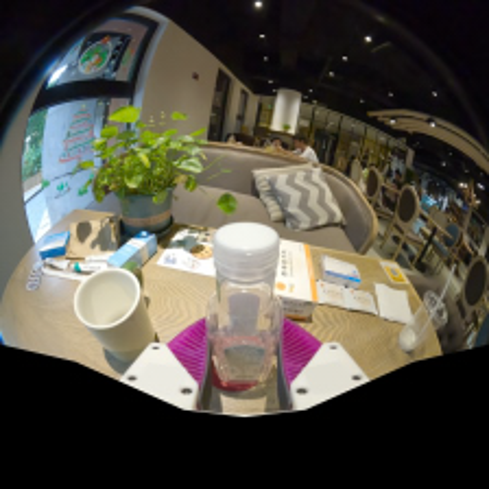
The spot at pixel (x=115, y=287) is 2.8 in above the tabletop.
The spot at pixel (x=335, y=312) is 0.0 in above the tabletop.
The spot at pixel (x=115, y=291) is 2.6 in above the tabletop.
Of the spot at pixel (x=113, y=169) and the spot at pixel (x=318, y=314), the spot at pixel (x=318, y=314) is lower.
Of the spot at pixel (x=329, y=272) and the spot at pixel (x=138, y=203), the spot at pixel (x=329, y=272) is lower.
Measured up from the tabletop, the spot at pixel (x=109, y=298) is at 2.2 in.
